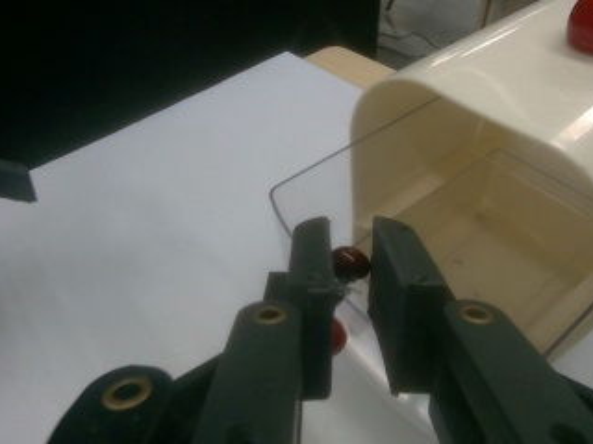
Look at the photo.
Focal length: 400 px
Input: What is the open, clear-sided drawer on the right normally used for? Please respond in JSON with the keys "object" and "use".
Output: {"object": "clear-sided drawer", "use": "storing items"}
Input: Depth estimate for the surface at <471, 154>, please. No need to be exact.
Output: 280 mm
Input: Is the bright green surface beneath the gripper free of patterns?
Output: The surface is white, not green.
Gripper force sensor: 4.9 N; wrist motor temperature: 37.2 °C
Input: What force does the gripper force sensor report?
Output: The gripper force sensor reports 4.9 N.
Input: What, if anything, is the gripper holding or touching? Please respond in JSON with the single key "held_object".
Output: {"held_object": "small dark red rounded object"}
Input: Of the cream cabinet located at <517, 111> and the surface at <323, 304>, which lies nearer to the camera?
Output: The surface at <323, 304>
